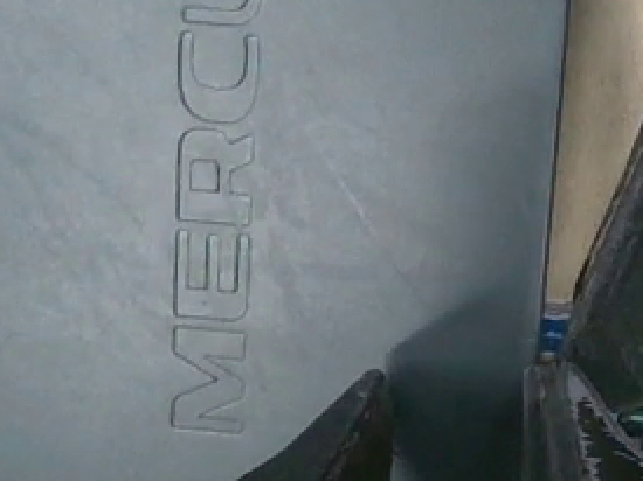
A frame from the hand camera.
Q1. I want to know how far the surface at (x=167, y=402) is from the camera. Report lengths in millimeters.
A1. ~161 mm.

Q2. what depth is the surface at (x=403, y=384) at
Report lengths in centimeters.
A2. ~15.1 cm.

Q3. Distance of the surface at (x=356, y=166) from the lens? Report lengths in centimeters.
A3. ~14.7 cm.

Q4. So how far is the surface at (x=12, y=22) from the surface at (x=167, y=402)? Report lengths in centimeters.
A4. ~6.0 cm.

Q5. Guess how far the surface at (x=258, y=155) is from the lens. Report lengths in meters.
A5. ~0.150 m.

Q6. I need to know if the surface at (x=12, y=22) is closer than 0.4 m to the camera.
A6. Yes.

